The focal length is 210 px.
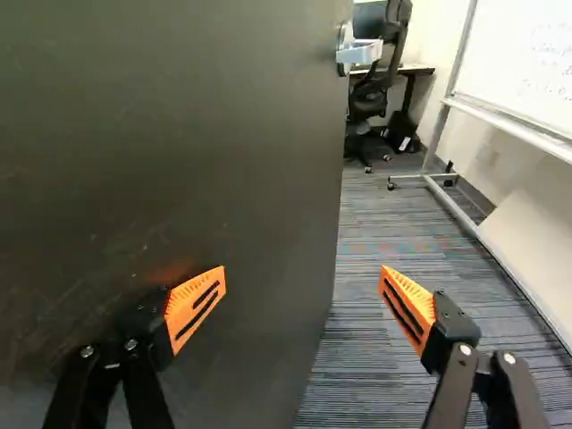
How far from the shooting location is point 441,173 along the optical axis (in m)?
1.735

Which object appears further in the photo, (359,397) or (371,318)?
(371,318)

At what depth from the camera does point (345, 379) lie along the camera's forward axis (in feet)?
2.662

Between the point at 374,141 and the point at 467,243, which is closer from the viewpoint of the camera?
the point at 467,243

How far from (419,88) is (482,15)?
133.3 cm

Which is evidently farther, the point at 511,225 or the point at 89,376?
the point at 511,225

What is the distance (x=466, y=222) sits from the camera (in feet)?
4.190

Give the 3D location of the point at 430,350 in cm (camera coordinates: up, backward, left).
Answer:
(-6.9, -11.2, -7.4)

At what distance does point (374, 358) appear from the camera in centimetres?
85.6

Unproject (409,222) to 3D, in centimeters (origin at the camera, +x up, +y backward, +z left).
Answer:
(1.1, -147.6, -81.3)

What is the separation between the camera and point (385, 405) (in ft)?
2.426

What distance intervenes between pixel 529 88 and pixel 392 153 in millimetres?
1562

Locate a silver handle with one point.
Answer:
[359,53]

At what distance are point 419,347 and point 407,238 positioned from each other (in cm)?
140.4

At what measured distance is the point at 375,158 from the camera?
2.310 metres

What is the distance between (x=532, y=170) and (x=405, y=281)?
4.817 feet

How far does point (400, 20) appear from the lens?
1.461 m

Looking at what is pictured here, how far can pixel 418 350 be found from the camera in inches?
4.85
